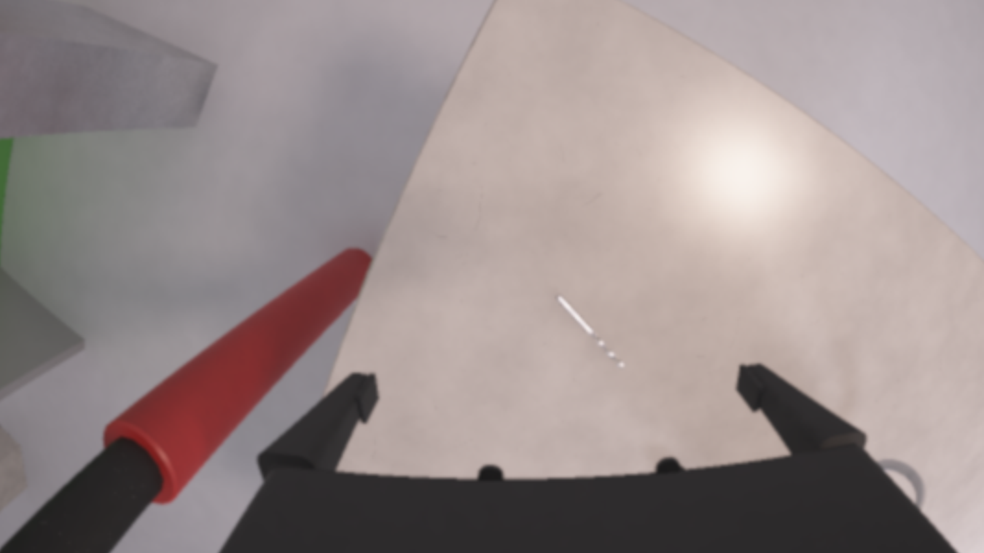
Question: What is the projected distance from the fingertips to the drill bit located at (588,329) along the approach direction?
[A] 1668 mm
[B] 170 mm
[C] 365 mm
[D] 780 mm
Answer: [B]

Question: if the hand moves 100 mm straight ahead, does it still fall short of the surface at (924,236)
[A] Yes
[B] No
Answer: [A]

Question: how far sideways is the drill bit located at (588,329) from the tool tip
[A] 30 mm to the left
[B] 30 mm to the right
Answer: [B]

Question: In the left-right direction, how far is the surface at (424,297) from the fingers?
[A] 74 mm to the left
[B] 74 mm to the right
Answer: [A]

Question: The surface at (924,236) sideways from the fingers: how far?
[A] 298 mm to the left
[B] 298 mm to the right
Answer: [B]

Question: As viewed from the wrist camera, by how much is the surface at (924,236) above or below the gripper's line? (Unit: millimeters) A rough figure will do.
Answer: 4 mm up

